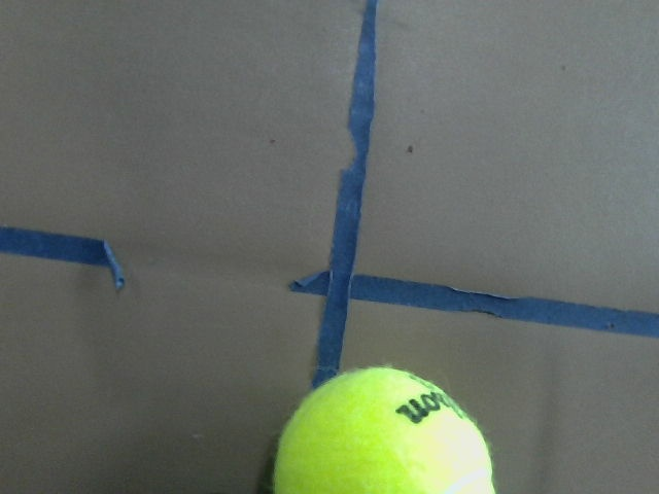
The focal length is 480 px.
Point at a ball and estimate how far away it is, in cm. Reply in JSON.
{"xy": [378, 431], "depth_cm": 13.2}
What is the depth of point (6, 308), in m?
0.18
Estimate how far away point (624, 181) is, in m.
0.20
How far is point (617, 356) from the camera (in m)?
0.20
